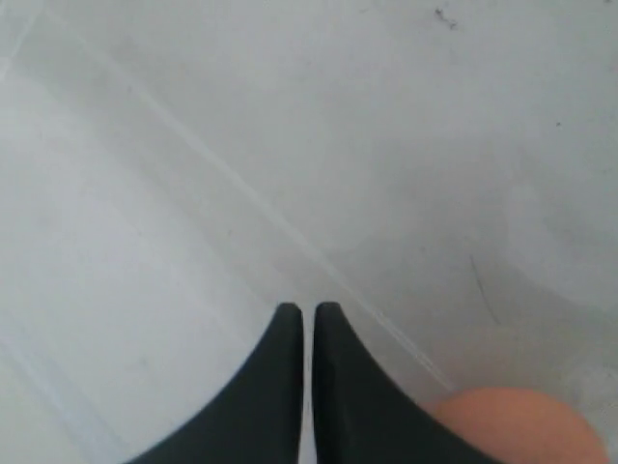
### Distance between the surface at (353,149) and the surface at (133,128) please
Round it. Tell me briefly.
3 inches

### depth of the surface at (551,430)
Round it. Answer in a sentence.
It's roughly 5 inches from the lens.

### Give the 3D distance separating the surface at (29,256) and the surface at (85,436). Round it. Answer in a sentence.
It comes to 3 inches.

